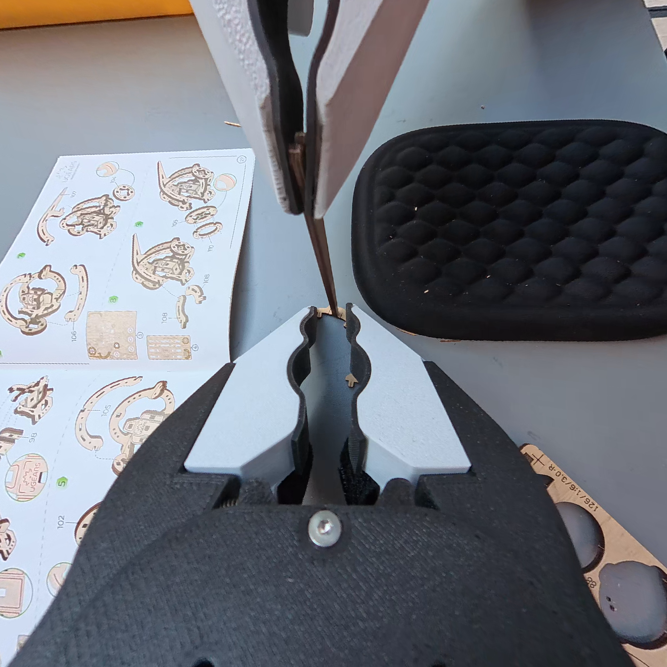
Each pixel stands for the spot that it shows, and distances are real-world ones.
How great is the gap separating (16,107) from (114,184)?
125 millimetres

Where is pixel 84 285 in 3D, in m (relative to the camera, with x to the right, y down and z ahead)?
(-0.139, -0.027, 0.156)

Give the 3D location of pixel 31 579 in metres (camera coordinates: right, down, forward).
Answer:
(-0.131, 0.106, 0.121)

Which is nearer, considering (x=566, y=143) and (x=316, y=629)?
(x=316, y=629)

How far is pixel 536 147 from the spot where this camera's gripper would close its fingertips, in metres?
0.142

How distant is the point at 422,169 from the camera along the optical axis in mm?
156

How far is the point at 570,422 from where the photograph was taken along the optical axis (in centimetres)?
13.3

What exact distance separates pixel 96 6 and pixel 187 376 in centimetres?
31.0

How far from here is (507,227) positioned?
0.471 ft

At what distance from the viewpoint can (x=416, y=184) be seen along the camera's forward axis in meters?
0.153

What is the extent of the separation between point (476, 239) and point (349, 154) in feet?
0.344

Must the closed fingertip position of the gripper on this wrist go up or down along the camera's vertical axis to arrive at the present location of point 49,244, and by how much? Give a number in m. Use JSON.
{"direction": "up", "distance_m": 0.039}

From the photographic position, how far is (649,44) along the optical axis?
18.9 cm

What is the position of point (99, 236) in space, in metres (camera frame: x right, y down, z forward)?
(-0.141, -0.058, 0.169)

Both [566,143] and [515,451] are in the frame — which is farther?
[566,143]

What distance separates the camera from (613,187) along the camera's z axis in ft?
0.477

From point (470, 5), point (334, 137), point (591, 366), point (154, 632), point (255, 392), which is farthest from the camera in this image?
point (470, 5)

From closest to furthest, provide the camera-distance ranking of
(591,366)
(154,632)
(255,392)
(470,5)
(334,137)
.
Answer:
(154,632), (334,137), (255,392), (591,366), (470,5)

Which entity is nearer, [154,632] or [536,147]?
[154,632]

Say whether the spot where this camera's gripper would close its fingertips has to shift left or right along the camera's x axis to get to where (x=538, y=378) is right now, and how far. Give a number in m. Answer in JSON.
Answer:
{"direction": "right", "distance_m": 0.103}

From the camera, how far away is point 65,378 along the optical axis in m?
0.148

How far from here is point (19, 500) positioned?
12.6 cm

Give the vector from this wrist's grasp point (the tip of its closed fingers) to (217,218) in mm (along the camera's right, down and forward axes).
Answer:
(-70, -56, 18)

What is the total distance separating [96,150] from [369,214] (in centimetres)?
20.1

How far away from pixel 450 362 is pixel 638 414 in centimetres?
8.8

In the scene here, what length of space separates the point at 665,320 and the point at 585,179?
8.0 cm

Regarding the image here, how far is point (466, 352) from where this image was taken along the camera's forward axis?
0.145 metres
